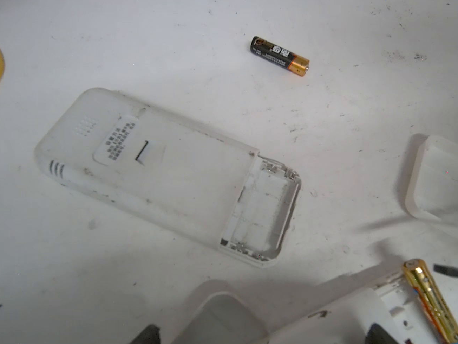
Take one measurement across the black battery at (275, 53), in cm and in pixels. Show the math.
Actual size ~ 4.4 cm
Edge pixels: (251, 42), (307, 69)
Size in the image = sqrt((307 - 251)**2 + (69 - 42)**2) = 62 px
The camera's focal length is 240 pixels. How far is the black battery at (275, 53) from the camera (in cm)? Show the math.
Depth = focal length * actual size / size in the image = 240 * 4.4 / 62 = 17.0 cm
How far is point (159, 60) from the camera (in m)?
0.163
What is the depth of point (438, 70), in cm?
18.8
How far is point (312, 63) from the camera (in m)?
0.176
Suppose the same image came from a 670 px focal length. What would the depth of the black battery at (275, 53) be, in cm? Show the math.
Depth = focal length * actual size / size in the image = 670 * 4.4 / 62 = 47.5 cm
